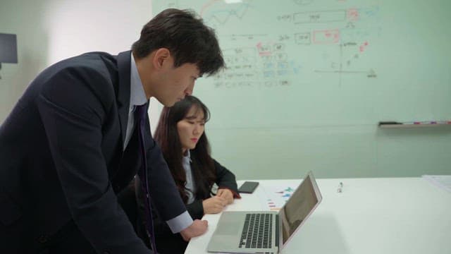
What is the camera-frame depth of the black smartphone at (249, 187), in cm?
172.3
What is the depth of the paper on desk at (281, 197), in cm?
159.5
